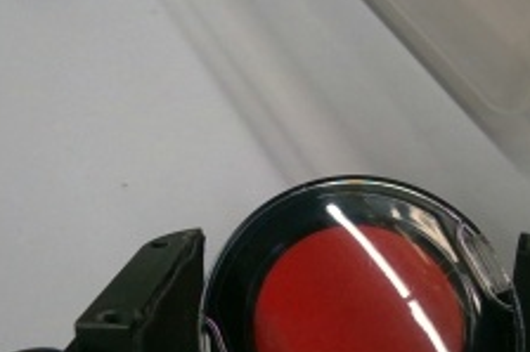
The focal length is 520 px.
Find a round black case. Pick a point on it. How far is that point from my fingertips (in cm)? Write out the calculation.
Where the fingertips would meet: at (347, 256), depth ≈ 11.2 cm
Round black case: at (360, 334), depth ≈ 8.1 cm
Forward = object depth - fingertip depth = 8.1 - 11.2 = -3.1 cm
Right of the fingertips ≈ 0.0 cm
Down from the fingertips ≈ 1.0 cm
Straight-line distance = sqrt(forward^2 + right^2 + down^2) = sqrt((-3.1)^2 + 0.0^2 + 1.0^2) = 3.3 cm
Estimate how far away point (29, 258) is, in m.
0.15
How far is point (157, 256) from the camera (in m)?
0.09
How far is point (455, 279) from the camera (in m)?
0.08
